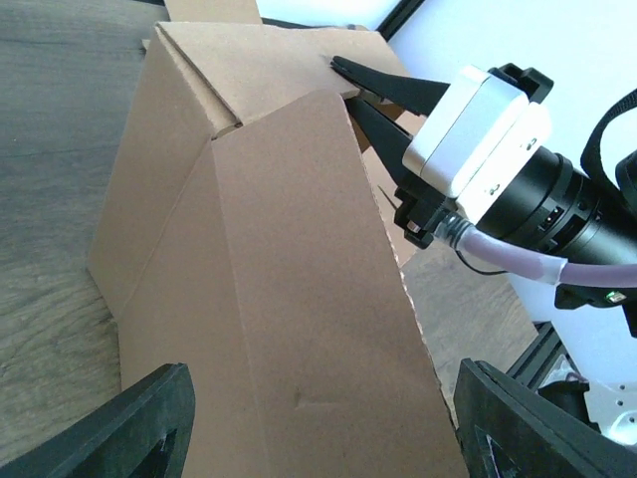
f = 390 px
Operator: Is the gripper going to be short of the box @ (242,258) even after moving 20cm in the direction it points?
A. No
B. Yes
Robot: A. No
